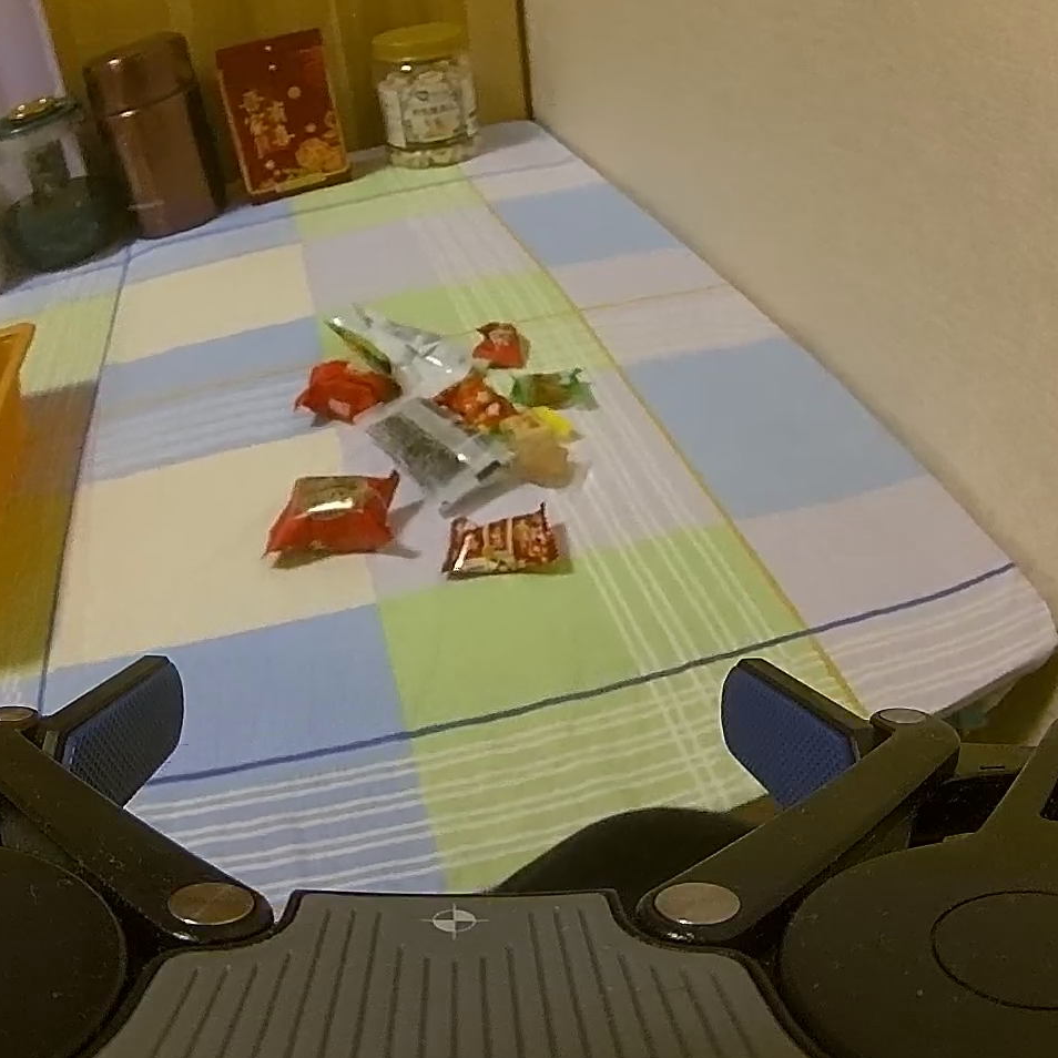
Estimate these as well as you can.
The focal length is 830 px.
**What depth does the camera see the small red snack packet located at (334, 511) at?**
39.9 cm

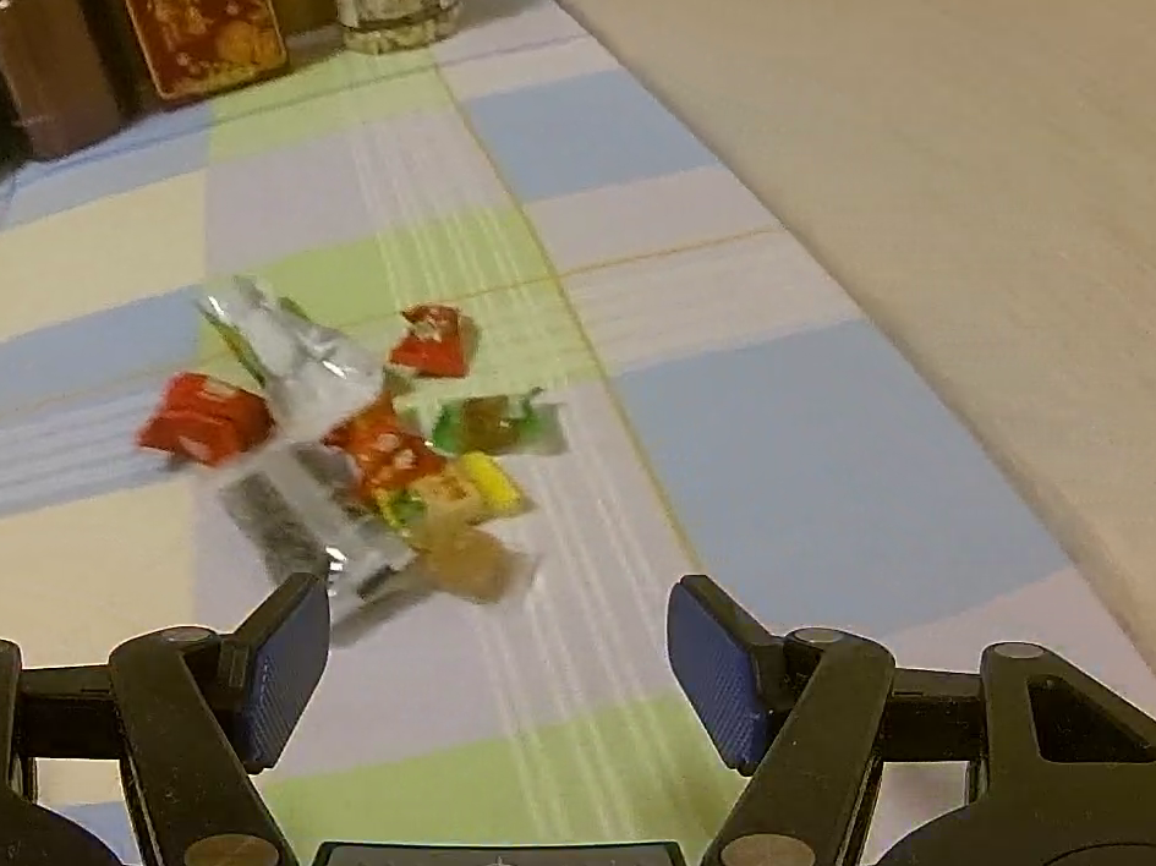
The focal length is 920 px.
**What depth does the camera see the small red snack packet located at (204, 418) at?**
36.3 cm

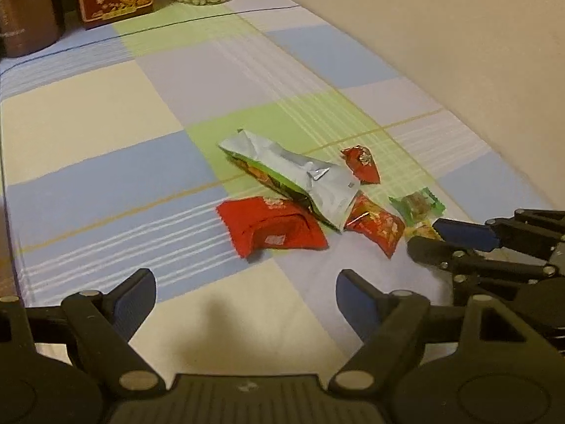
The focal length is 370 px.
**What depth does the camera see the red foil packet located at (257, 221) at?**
23.9 cm

